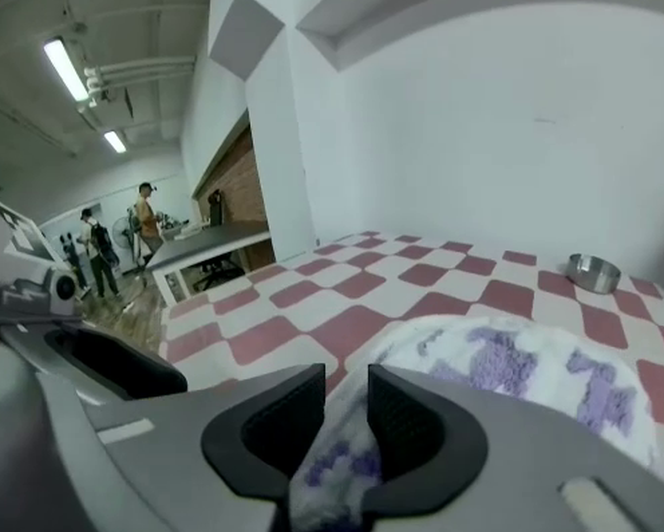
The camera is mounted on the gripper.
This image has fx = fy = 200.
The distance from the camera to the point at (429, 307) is 243 millimeters.
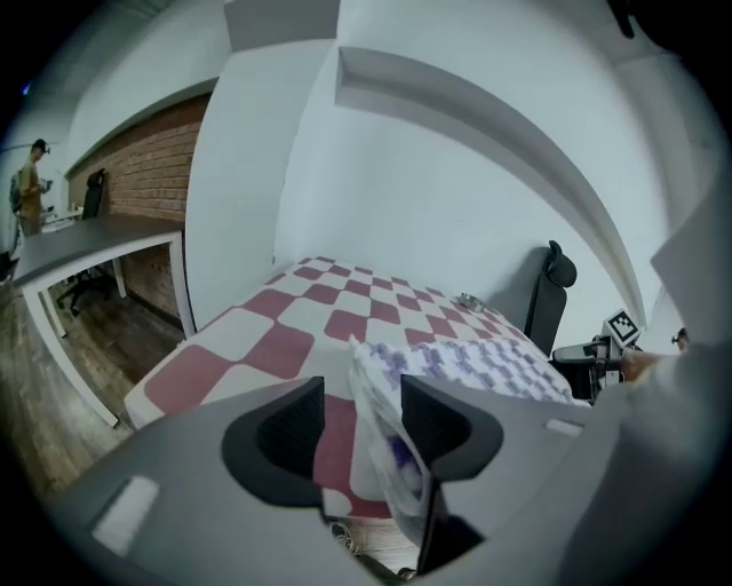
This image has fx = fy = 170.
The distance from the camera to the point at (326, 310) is 303 millimeters.
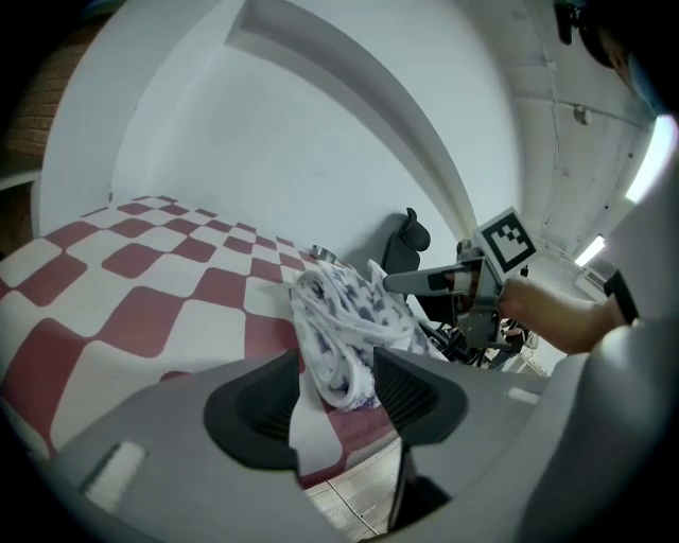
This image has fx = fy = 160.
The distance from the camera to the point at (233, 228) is 405 millimeters.
